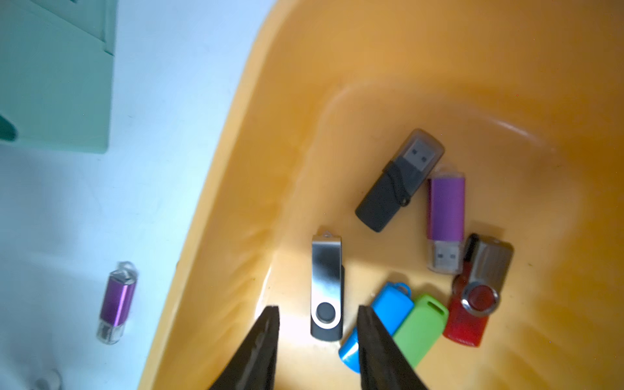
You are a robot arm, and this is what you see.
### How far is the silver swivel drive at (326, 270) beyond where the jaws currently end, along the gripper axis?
0.030 m

